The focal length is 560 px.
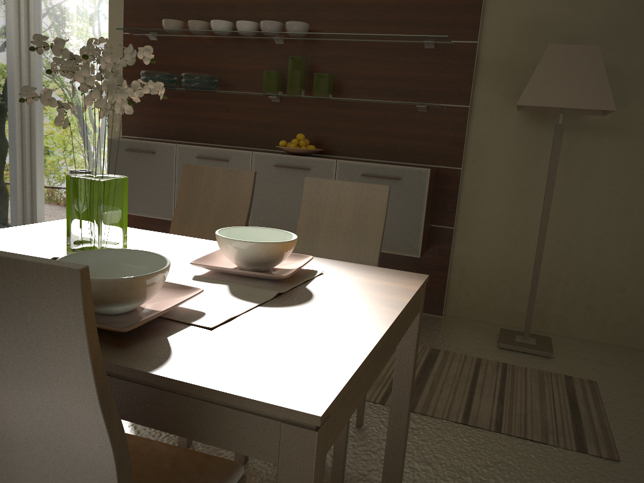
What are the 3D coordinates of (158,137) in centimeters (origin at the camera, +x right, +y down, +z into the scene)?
(-132, -84, 449)

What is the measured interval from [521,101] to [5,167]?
437cm

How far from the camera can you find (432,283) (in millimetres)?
3917

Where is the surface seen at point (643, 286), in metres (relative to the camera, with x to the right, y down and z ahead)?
(2.02, 0.28, 3.51)

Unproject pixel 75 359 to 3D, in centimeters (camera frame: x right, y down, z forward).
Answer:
(-31, 15, 71)

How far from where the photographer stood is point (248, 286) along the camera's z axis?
143 cm

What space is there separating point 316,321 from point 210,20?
11.7 ft

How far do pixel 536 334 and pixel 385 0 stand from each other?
2.45 metres

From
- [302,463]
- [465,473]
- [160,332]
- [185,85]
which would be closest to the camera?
[302,463]

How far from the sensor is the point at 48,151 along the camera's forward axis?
16.7 feet

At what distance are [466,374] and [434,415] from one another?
1.80 feet

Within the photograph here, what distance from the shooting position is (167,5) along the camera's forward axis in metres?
4.29

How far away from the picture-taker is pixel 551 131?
3.55 m

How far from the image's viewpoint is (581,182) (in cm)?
354

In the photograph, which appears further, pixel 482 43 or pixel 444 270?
pixel 444 270

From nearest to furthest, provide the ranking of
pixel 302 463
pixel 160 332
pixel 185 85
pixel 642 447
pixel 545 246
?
pixel 302 463, pixel 160 332, pixel 642 447, pixel 545 246, pixel 185 85

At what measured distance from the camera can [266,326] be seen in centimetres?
117

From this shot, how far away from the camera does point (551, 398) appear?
2.77 metres

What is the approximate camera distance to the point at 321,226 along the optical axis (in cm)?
226

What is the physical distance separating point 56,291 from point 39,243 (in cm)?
119

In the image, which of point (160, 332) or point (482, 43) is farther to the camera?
point (482, 43)

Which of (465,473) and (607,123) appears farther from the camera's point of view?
(607,123)

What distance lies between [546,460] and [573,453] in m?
0.15
